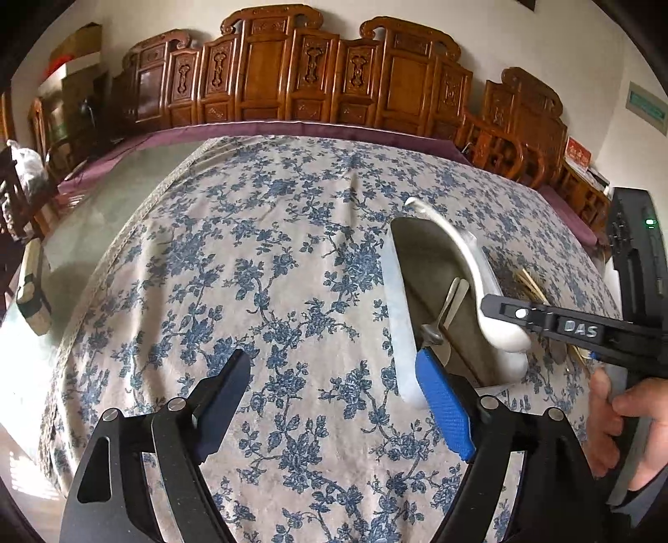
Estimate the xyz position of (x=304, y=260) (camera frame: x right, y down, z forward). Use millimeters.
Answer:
(-36, -29, 309)

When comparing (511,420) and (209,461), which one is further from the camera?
(209,461)

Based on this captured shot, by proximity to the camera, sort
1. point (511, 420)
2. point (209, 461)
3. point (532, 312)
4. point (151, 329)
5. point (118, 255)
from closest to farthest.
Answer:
point (511, 420) < point (532, 312) < point (209, 461) < point (151, 329) < point (118, 255)

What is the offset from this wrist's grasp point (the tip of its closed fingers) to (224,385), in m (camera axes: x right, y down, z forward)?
(-0.041, 0.004, -0.044)

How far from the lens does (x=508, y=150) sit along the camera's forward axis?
728 mm

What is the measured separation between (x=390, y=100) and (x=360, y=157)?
0.806 meters

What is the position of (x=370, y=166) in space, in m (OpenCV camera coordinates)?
(0.078, -0.253, 0.506)

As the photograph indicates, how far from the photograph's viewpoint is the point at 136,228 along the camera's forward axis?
1.035 ft

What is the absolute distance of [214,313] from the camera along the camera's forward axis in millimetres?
247

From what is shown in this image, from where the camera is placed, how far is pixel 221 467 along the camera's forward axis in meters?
0.155

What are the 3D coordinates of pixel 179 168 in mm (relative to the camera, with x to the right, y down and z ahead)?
(-338, -253, 447)

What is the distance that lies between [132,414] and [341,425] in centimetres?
19.7

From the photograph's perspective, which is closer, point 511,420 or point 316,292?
point 511,420

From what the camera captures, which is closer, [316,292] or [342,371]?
[342,371]

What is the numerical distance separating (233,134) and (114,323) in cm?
97.6

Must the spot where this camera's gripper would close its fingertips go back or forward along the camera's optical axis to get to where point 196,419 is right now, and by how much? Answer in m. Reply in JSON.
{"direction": "back", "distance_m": 0.064}

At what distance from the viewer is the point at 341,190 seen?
1.389 feet

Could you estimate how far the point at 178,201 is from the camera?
14.59 inches

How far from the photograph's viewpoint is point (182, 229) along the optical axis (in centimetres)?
32.4

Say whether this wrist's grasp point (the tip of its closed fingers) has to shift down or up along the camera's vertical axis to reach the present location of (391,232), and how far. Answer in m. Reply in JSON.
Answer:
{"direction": "up", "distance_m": 0.091}

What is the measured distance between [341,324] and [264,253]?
134 millimetres

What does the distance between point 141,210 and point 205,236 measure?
17.8 cm

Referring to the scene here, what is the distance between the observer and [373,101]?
101.3 cm

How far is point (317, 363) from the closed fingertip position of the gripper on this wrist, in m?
0.105

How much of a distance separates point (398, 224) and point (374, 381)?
0.594 feet

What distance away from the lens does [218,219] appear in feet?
1.119

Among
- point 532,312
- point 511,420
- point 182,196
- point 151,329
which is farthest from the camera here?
point 182,196
